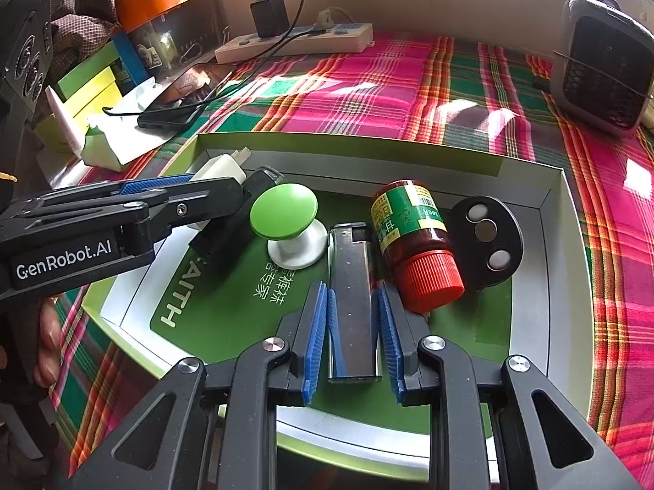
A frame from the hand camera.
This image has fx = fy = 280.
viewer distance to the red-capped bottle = 5 inches
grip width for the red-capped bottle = 1 inch
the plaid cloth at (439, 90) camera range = 10 inches
